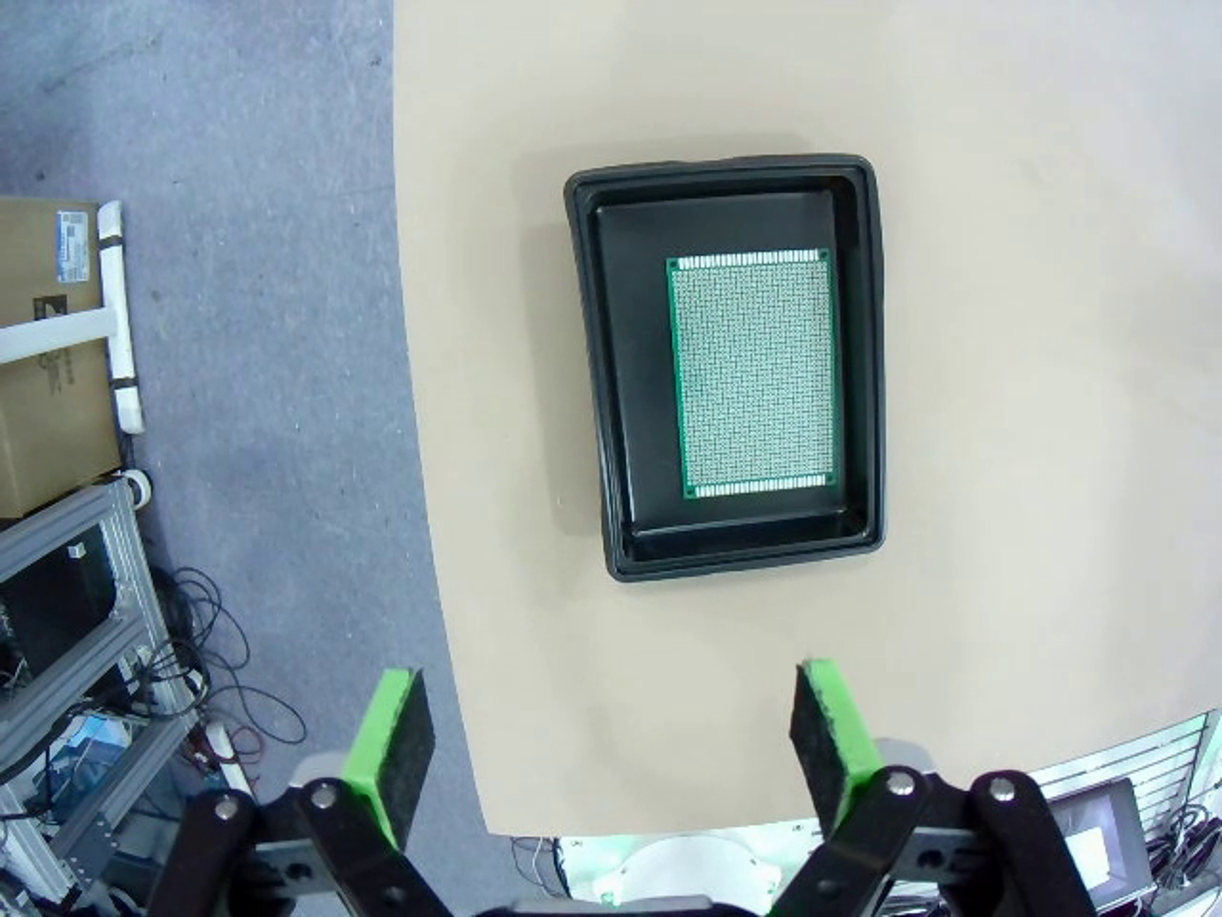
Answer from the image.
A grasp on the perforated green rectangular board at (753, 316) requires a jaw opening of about 0.080 m.
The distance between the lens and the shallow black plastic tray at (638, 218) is 0.307 m.
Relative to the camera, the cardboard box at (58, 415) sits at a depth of 1.009 m.
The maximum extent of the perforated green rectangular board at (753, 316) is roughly 0.119 m.
